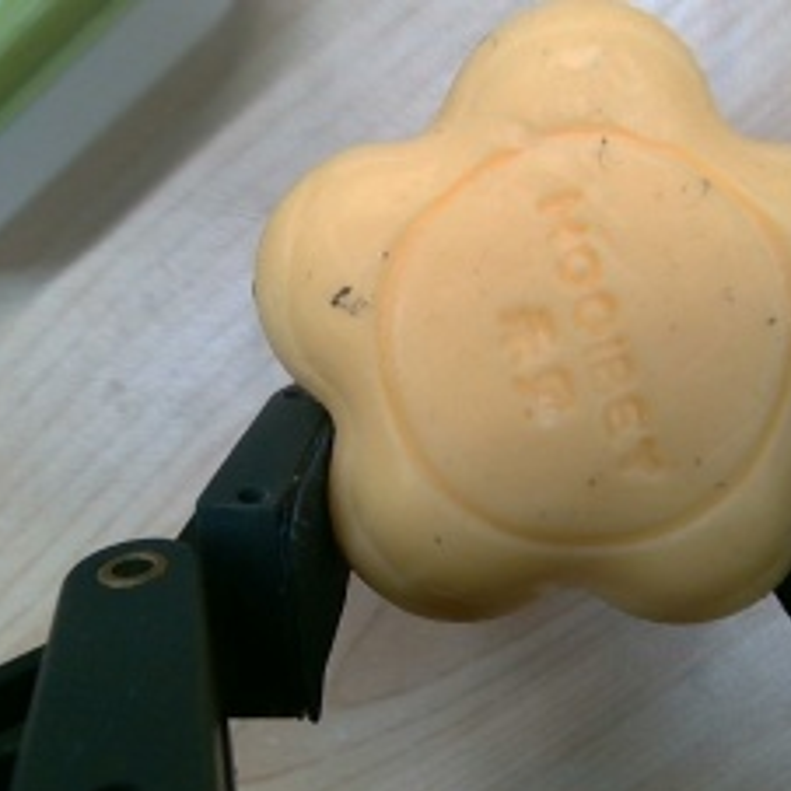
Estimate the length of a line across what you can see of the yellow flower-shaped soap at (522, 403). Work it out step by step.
Real size ~ 5.0 cm
Endpoints: (378, 590), (731, 133)
Apparent size = sqrt((731 - 378)**2 + (590 - 133)**2) = 577 px
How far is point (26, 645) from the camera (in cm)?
14.6
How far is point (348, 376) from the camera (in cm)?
6.2
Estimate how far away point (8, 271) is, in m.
0.138
